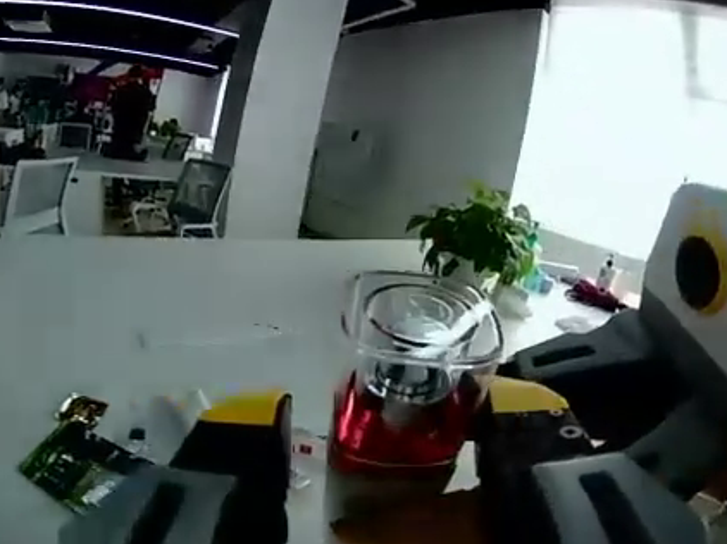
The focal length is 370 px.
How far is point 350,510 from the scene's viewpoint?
0.313ft

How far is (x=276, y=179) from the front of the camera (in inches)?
120.07

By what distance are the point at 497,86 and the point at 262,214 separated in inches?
88.50

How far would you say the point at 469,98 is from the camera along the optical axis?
263.7 cm

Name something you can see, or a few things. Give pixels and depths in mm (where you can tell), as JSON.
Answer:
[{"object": "green packet", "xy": [76, 453]}, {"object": "plant", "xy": [478, 238], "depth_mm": 980}, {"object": "bottle", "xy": [407, 398]}, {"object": "white table", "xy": [68, 321]}]

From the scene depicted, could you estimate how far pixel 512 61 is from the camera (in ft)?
7.523

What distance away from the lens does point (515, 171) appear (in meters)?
2.396

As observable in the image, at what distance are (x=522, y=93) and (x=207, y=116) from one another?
14.565ft

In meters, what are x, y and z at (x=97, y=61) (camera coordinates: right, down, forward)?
(-4.192, -2.974, 3.727)

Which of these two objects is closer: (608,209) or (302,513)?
(302,513)

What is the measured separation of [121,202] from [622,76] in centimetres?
397.6

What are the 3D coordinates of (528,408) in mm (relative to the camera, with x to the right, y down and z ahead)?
(43, 39, 86)

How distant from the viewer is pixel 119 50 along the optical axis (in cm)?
388.6

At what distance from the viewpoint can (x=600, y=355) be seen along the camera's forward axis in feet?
0.388

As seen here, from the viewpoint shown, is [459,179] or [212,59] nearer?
[459,179]

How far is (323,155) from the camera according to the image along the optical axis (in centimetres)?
378.3

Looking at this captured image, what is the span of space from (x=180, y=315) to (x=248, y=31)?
306.0 cm

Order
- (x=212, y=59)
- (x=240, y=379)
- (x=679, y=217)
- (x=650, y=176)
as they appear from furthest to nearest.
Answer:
(x=212, y=59), (x=650, y=176), (x=240, y=379), (x=679, y=217)
